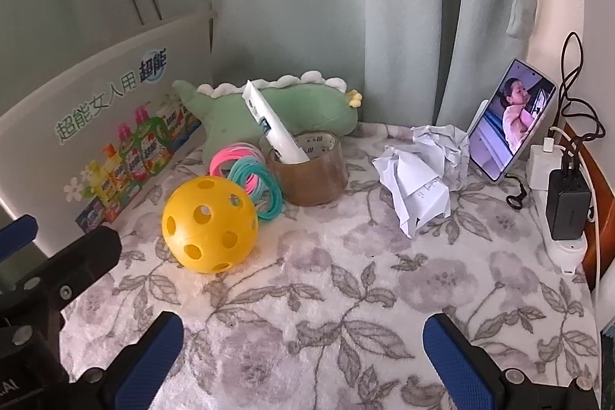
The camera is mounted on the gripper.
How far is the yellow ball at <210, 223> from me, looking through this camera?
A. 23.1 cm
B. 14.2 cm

A. 23.1 cm

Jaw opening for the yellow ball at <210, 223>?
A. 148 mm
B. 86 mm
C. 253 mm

B. 86 mm

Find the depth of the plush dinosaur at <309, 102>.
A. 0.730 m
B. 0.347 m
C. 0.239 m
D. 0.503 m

B. 0.347 m

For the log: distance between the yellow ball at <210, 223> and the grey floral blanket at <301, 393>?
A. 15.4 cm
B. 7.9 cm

A. 15.4 cm

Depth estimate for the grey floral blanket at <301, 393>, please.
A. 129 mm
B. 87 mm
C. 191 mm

C. 191 mm

